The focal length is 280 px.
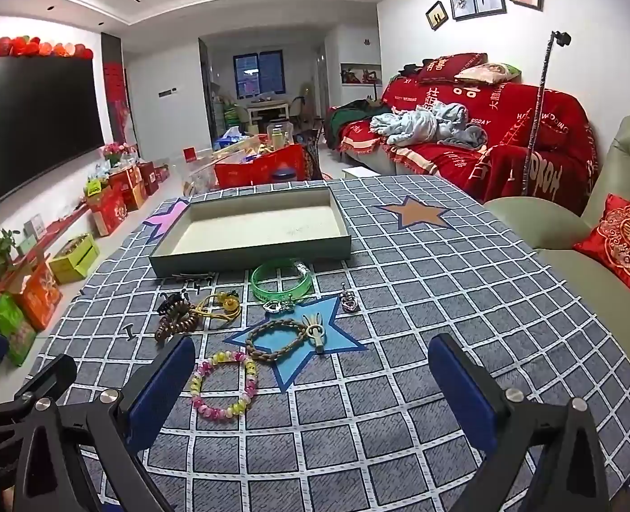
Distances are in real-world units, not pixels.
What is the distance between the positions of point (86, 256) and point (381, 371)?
2054 millimetres

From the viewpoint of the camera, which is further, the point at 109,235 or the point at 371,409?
the point at 109,235

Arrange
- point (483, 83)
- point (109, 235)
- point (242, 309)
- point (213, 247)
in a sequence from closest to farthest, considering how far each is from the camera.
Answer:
point (242, 309)
point (213, 247)
point (483, 83)
point (109, 235)

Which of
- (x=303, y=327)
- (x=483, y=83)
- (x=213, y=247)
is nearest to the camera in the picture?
(x=303, y=327)

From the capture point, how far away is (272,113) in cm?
550.6

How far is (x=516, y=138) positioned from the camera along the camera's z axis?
842 millimetres

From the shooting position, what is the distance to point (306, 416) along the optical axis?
0.19 metres

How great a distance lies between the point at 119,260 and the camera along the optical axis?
0.41m

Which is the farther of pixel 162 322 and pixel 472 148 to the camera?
pixel 472 148

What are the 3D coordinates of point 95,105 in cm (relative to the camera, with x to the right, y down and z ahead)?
(-236.3, -164.6, 194.6)

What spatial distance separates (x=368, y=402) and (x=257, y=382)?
3.80 inches

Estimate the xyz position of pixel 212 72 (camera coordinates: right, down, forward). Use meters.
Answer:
(-2.209, -4.023, 4.767)

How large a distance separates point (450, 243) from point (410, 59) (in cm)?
318.3

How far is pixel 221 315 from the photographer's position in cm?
28.9

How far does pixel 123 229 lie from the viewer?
194.9 centimetres

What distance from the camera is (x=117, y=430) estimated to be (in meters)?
0.05

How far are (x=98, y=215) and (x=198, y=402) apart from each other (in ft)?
7.71

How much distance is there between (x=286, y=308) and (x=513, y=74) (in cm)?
196.7

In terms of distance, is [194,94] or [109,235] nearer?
[109,235]

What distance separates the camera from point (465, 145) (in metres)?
1.40

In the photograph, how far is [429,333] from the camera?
25.2 centimetres

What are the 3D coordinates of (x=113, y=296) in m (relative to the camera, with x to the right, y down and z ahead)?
(-0.298, 0.059, 0.328)

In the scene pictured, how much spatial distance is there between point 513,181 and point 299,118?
224.18 inches
